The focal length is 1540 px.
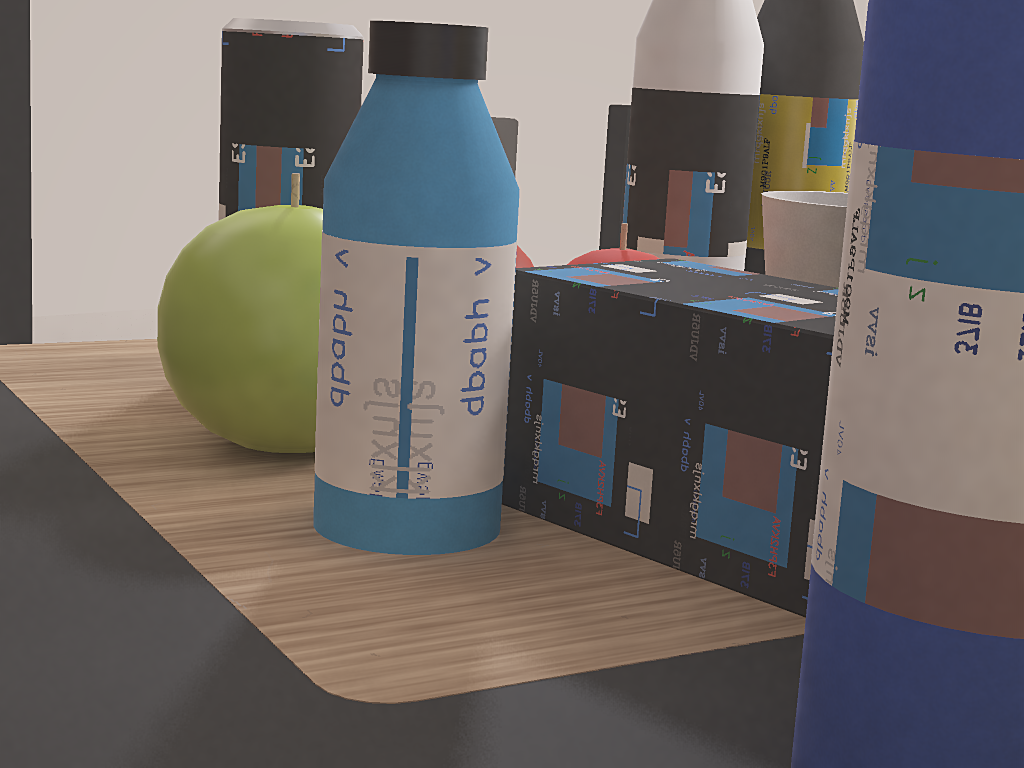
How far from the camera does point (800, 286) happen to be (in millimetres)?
429

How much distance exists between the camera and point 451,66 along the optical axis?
0.38m

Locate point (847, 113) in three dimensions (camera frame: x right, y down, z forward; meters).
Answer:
(0.163, -0.132, 0.752)

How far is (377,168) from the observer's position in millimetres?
378

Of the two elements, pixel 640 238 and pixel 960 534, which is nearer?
pixel 960 534

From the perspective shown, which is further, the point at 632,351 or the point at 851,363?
the point at 632,351

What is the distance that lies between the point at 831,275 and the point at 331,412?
0.781ft

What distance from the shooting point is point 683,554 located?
39.1cm

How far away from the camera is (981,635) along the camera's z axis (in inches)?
9.71

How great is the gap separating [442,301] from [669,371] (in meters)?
0.06

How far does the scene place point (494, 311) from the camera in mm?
391

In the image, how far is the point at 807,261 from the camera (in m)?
0.57

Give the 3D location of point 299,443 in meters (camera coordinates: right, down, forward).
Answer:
(-0.064, 0.018, 0.466)

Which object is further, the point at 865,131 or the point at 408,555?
the point at 408,555

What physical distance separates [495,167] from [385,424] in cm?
7.0

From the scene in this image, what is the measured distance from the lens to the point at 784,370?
0.36 m

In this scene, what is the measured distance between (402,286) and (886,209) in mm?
158

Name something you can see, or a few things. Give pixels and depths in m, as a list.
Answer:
- bottle (416, 304): 0.380 m
